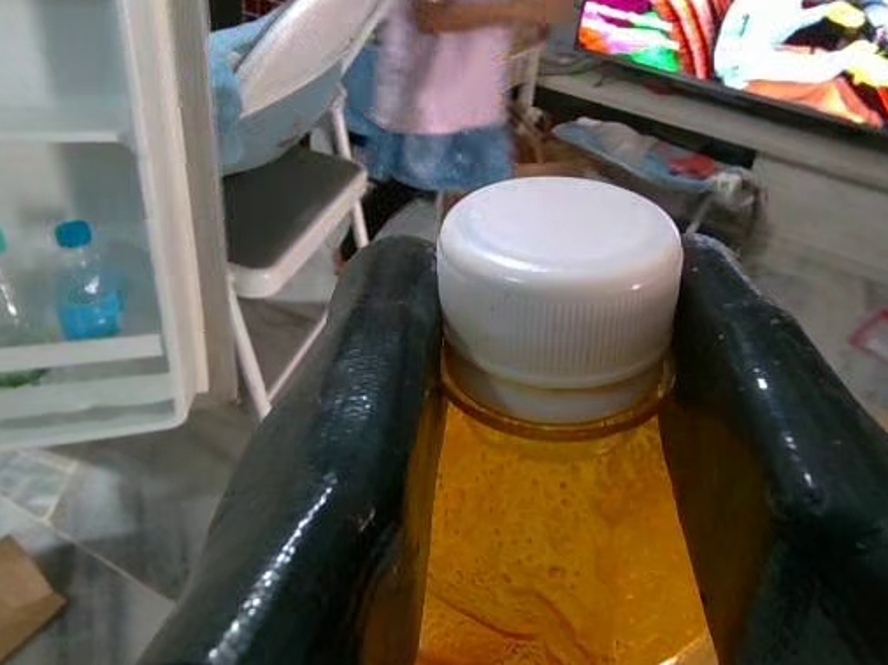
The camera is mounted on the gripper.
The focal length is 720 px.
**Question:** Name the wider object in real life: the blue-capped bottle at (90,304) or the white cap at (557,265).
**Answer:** the blue-capped bottle

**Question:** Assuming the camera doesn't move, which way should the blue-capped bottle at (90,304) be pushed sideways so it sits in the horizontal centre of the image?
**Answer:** right

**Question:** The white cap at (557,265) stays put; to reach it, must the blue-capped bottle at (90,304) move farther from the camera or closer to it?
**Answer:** closer

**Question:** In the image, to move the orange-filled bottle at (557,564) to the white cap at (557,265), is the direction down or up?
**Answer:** up

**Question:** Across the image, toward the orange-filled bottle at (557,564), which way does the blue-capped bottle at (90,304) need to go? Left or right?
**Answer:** right

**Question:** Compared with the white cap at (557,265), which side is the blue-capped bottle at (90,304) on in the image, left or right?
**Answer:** left

